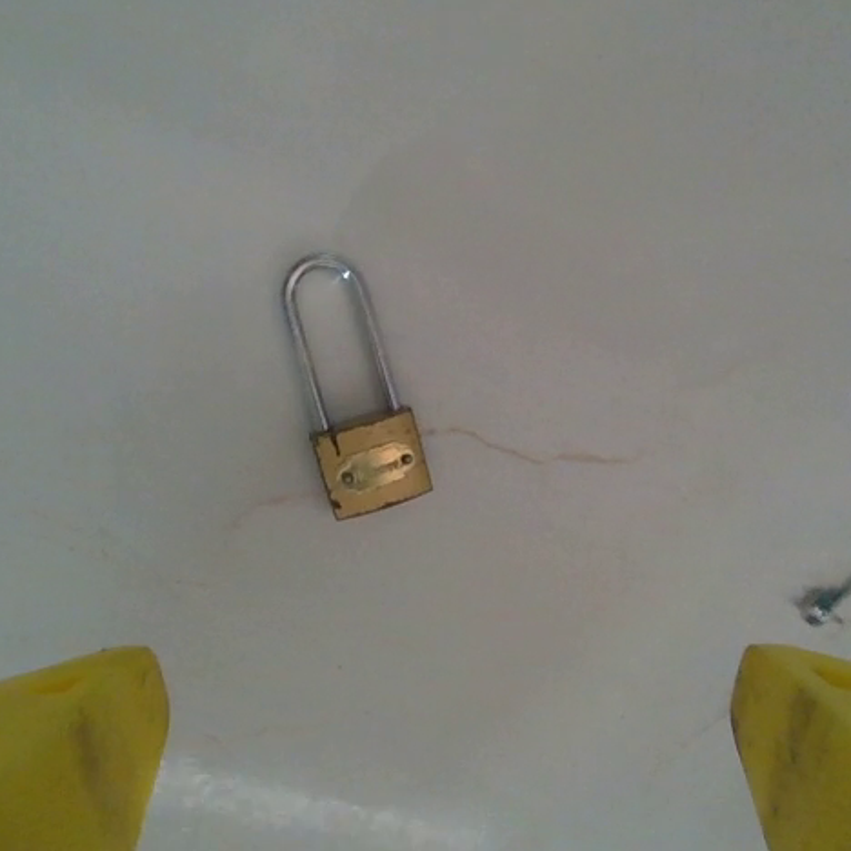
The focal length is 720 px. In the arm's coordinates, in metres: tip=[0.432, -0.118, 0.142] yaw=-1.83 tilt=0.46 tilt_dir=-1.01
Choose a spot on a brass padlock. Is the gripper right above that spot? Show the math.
Brass padlock: at (371, 459)
Going straight down, the gripper lands at: (315, 491)
Gap right in the image ≈ 0.015 m
Gap up in the image ≈ 0.011 m
Image right, in the arm's axes = (cos(yaw), sin(yaw)) = (cos(-1.83), sin(-1.83)) = (-0.256, -0.967)
Image up, in the arm's axes = (-sin(yaw), cos(yaw)) = (0.967, -0.256)
Move = gap right × image right + gap up × image up = 0.015 × (-0.256, -0.967) + 0.011 × (0.967, -0.256) = (0.007, -0.017) m
Goal = tip + move = (0.432, -0.118) + (0.007, -0.017) = (0.439, -0.135) m
Length of the move = √(0.007² + (-0.017)²) = 0.018 m
Lined up (within 0.02 m)? 0.018 < 0.02, so yes
